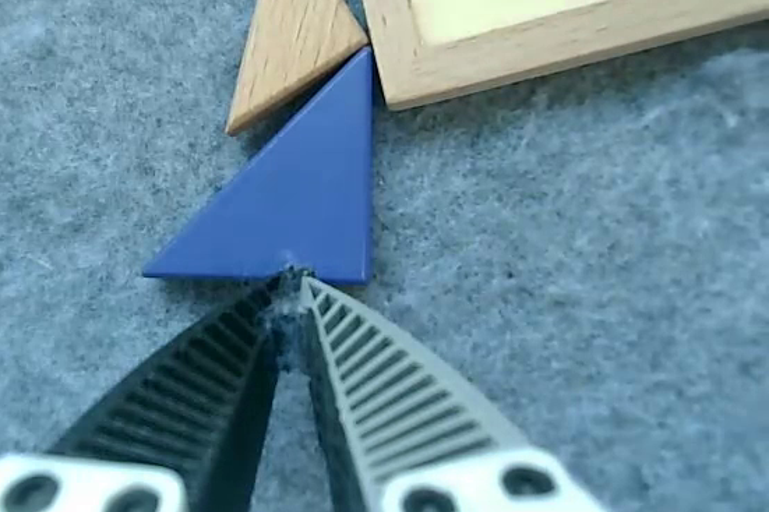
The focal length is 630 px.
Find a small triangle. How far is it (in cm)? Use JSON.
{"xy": [292, 27], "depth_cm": 12.5}
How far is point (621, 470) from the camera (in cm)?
12.0
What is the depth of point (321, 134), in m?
0.122
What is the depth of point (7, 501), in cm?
6.9
